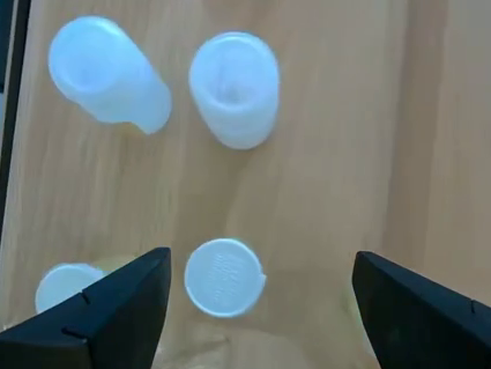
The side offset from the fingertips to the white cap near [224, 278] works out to 12 millimeters left.
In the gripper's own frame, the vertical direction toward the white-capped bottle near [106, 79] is up.
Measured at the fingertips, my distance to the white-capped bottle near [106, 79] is 87 millimeters.
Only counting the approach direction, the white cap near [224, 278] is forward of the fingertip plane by 15 millimeters.
